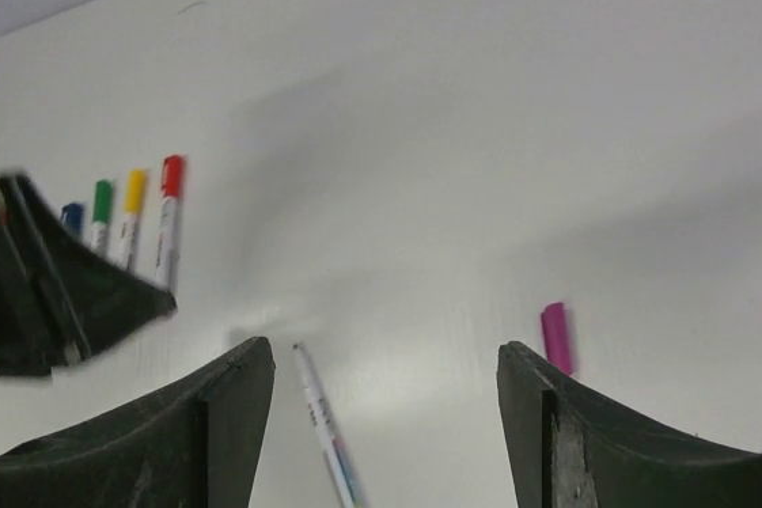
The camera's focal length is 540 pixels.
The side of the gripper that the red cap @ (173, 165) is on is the left.
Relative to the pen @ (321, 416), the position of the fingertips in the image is higher.
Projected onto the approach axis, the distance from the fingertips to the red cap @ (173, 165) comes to 11.0 in.
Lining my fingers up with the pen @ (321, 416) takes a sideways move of 2.0 in left.
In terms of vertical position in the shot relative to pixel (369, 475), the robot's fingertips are further up.
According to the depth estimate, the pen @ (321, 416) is 13.4 in from the camera.
